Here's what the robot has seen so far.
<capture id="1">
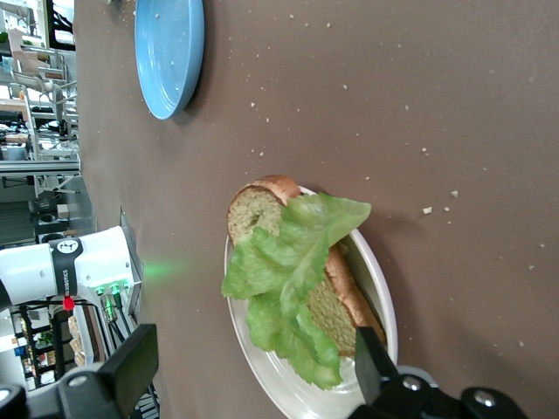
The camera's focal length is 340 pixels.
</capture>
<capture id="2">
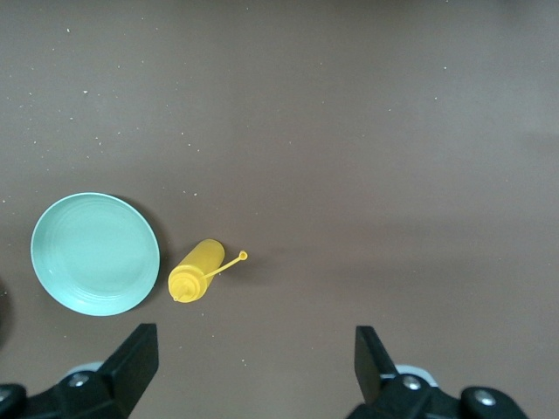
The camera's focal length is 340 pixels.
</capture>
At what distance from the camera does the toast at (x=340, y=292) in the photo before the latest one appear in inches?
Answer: 8.6
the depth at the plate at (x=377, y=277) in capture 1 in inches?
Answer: 7.7
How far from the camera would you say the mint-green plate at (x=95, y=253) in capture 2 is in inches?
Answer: 21.3
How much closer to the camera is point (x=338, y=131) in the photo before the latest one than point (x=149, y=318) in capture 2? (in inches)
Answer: 12.9
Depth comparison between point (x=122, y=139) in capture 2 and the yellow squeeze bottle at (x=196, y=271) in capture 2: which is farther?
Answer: point (x=122, y=139) in capture 2
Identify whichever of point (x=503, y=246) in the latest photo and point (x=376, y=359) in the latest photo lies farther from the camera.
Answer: point (x=503, y=246) in the latest photo
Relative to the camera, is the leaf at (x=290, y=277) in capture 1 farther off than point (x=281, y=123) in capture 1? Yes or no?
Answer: no
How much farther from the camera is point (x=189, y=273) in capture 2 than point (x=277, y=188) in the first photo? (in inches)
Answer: 6.8
